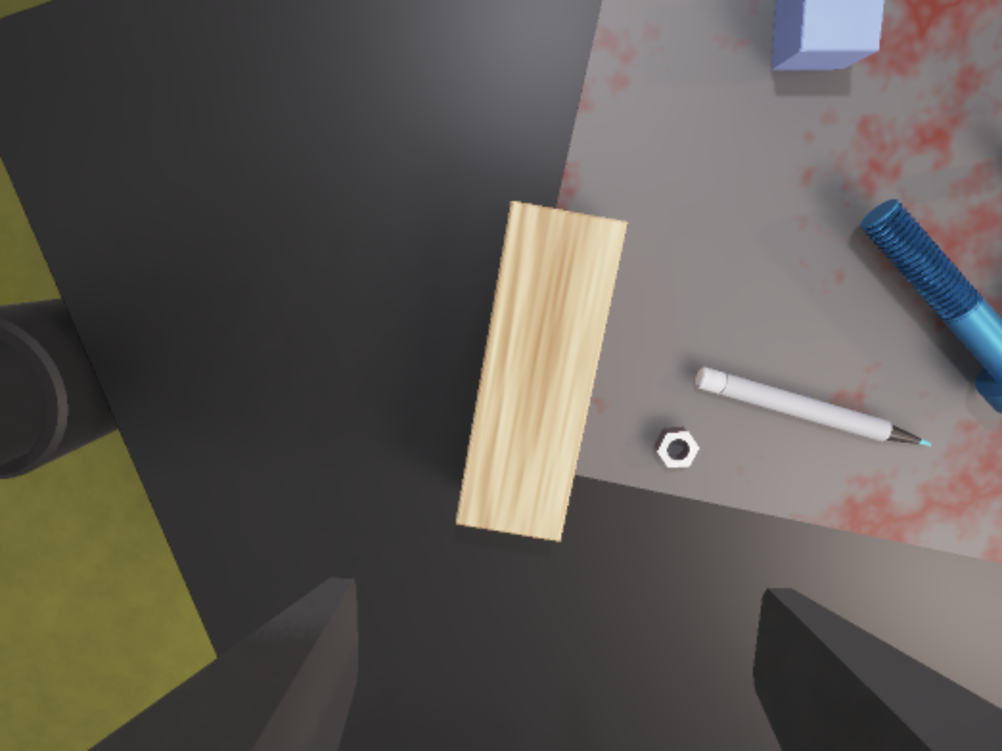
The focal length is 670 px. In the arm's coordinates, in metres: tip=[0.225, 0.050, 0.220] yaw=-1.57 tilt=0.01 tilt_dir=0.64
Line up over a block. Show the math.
Block: pixel (539, 368)
Going straight down, the gripper lands at: (526, 376)
Offset right in the picture: about 0.006 m
Offset up in the picture: about 0.004 m
Picture right, in the arm's axes = (cos(yaw), sin(yaw)) = (cos(-1.57), sin(-1.57)) = (0.001, -1.000)
Picture up, in the arm's axes = (-sin(yaw), cos(yaw)) = (1.000, 0.001)
Move = offset right * picture right + offset up * picture up = 0.006 * (0.001, -1.000) + 0.004 * (1.000, 0.001) = (0.004, -0.006) m
New position = tip + move = (0.225, 0.050) + (0.004, -0.006) = (0.229, 0.044) m
Length of the move = sqrt(0.004^2 + (-0.006)^2) = 0.007 m
Lined up before the move (within 0.02 m)? 0.007 < 0.02, so yes
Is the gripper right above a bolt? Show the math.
Bolt: pixel (970, 317)
Going straight down, the gripper lands at: (526, 376)
Offset right in the picture: about 0.213 m
Offset up in the picture: about 0.032 m
Picture right, in the arm's axes = (cos(yaw), sin(yaw)) = (cos(-1.57), sin(-1.57)) = (0.001, -1.000)
Picture up, in the arm's axes = (-sin(yaw), cos(yaw)) = (1.000, 0.001)
Move = offset right * picture right + offset up * picture up = 0.213 * (0.001, -1.000) + 0.032 * (1.000, 0.001) = (0.032, -0.213) m
New position = tip + move = (0.225, 0.050) + (0.032, -0.213) = (0.257, -0.163) m
Length of the move = sqrt(0.032^2 + (-0.213)^2) = 0.215 m
Lined up (within 0.02 m)? 0.215 >= 0.02, so no
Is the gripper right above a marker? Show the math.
Marker: pixel (803, 407)
Going straight down, the gripper lands at: (526, 376)
Offset right in the picture: about 0.147 m
Offset up in the picture: about -0.019 m
Picture right, in the arm's axes = (cos(yaw), sin(yaw)) = (cos(-1.57), sin(-1.57)) = (0.001, -1.000)
Picture up, in the arm's axes = (-sin(yaw), cos(yaw)) = (1.000, 0.001)
Move = offset right * picture right + offset up * picture up = 0.147 * (0.001, -1.000) + (-0.019) * (1.000, 0.001) = (-0.019, -0.147) m
New position = tip + move = (0.225, 0.050) + (-0.019, -0.147) = (0.206, -0.097) m
Length of the move = sqrt((-0.019)^2 + (-0.147)^2) = 0.148 m
Lined up (within 0.02 m)? 0.148 >= 0.02, so no
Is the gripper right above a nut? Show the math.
Nut: pixel (683, 455)
Going straight down, the gripper lands at: (526, 376)
Offset right in the picture: about 0.088 m
Offset up in the picture: about -0.049 m
Picture right, in the arm's axes = (cos(yaw), sin(yaw)) = (cos(-1.57), sin(-1.57)) = (0.001, -1.000)
Picture up, in the arm's axes = (-sin(yaw), cos(yaw)) = (1.000, 0.001)
Move = offset right * picture right + offset up * picture up = 0.088 * (0.001, -1.000) + (-0.049) * (1.000, 0.001) = (-0.049, -0.088) m
New position = tip + move = (0.225, 0.050) + (-0.049, -0.088) = (0.176, -0.038) m
Length of the move = sqrt((-0.049)^2 + (-0.088)^2) = 0.101 m
Lined up (within 0.02 m)? 0.101 >= 0.02, so no
